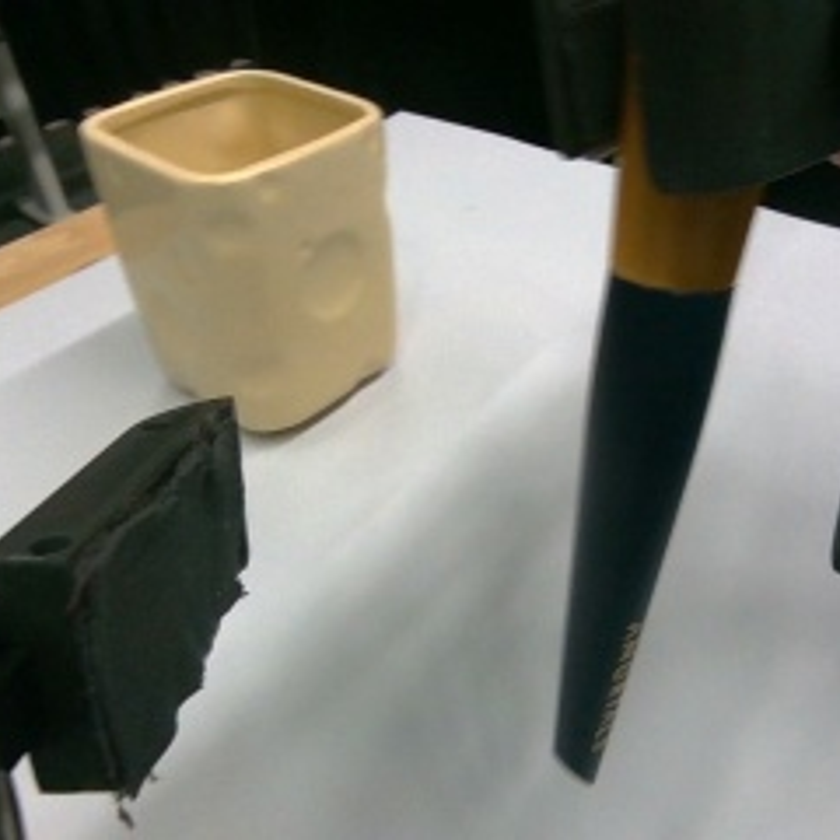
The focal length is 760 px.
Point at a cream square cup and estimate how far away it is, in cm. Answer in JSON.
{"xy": [239, 337], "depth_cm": 26.5}
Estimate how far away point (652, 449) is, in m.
0.097
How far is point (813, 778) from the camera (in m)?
0.207
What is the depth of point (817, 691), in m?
0.225
